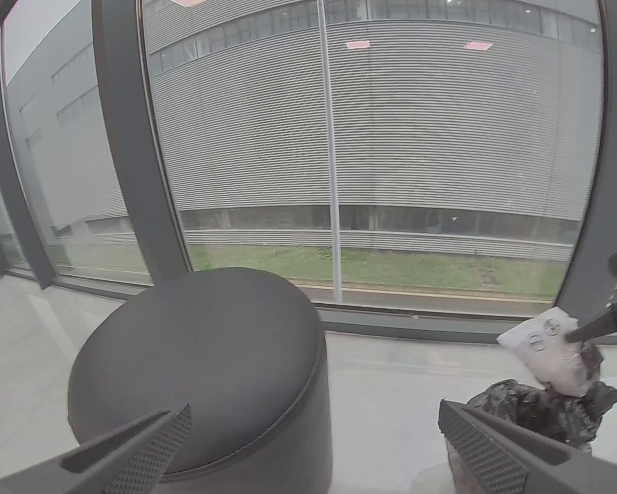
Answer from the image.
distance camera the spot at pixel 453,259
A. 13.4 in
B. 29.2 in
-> B
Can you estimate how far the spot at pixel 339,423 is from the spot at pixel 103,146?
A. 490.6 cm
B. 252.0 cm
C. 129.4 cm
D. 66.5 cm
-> C
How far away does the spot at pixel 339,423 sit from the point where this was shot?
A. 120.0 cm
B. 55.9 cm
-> B
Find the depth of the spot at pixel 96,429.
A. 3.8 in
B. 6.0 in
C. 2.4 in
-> B
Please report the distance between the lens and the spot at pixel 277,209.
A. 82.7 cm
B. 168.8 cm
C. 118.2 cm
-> A
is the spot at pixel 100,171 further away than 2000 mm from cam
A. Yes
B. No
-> B
